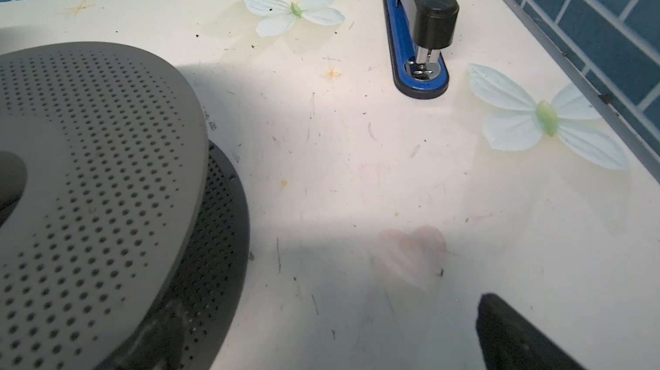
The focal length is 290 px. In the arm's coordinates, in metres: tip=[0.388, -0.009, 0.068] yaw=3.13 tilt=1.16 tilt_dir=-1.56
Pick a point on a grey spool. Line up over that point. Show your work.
Grey spool: pixel (51, 186)
Going straight down, the gripper lands at: (333, 341)
Error right in the image ≈ -0.107 m
Error up in the image ≈ 0.042 m
Image right, in the arm's axes = (cos(yaw), sin(yaw)) = (cos(3.13), sin(3.13)) = (-1.000, 0.012)
Image up, in the arm's axes = (-sin(yaw), cos(yaw)) = (-0.012, -1.000)
Move = error right · image right + error up · image up = -0.107 · (-1.000, 0.012) + 0.042 · (-0.012, -1.000) = (0.106, -0.043) m
Target = tip + move = (0.388, -0.009) + (0.106, -0.043) = (0.494, -0.052) m
Distance to move = √(0.106² + (-0.043)²) = 0.114 m
Lined up already (within 0.02 m)? 0.114 ≥ 0.02, so no
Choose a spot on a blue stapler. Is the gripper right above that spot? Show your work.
Blue stapler: pixel (417, 28)
Going straight down, the gripper lands at: (333, 341)
Error right in the image ≈ 0.064 m
Error up in the image ≈ 0.164 m
Image right, in the arm's axes = (cos(yaw), sin(yaw)) = (cos(3.13), sin(3.13)) = (-1.000, 0.012)
Image up, in the arm's axes = (-sin(yaw), cos(yaw)) = (-0.012, -1.000)
Move = error right · image right + error up · image up = 0.064 · (-1.000, 0.012) + 0.164 · (-0.012, -1.000) = (-0.066, -0.163) m
Target = tip + move = (0.388, -0.009) + (-0.066, -0.163) = (0.322, -0.172) m
Distance to move = √((-0.066)² + (-0.163)²) = 0.176 m
Lined up (within 0.02 m)? 0.176 ≥ 0.02, so no
